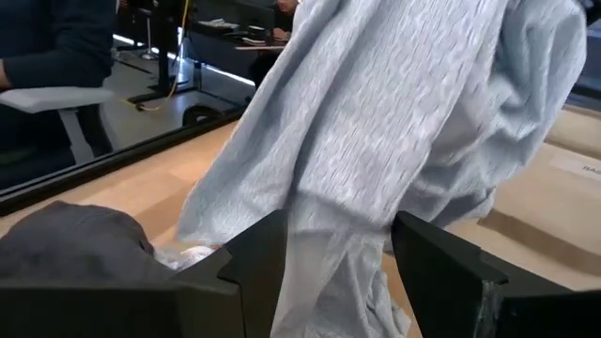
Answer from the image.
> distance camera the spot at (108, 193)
About 0.405 m
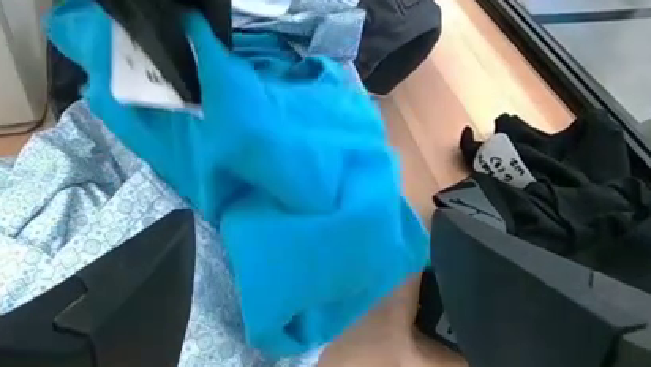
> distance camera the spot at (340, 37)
About 0.287 m
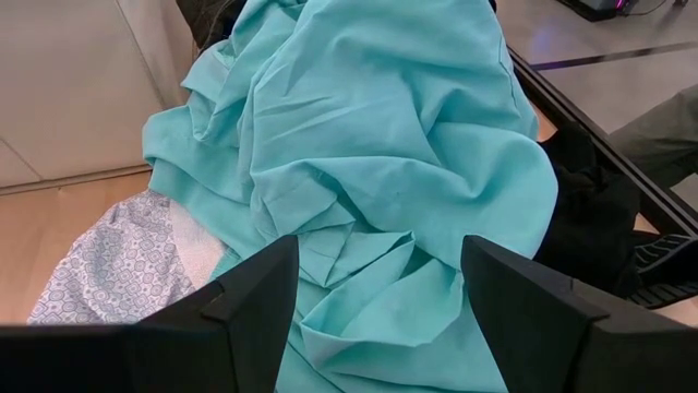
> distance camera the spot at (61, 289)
About 0.243 m
